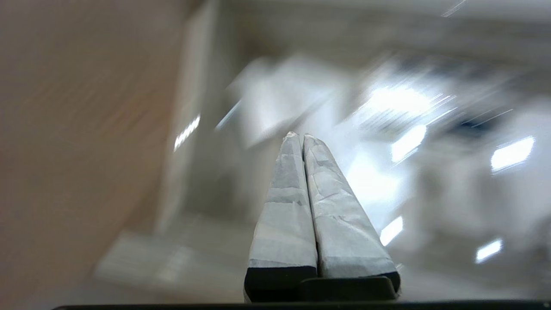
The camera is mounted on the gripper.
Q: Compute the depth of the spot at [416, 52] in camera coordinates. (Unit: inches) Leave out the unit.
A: 14.8
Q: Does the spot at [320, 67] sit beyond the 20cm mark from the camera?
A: Yep.
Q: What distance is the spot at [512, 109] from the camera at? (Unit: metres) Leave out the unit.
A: 0.385
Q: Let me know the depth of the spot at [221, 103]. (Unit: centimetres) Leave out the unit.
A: 37.7
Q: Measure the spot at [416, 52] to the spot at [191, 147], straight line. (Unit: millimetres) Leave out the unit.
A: 321
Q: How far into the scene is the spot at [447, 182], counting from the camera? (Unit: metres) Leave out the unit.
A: 0.404
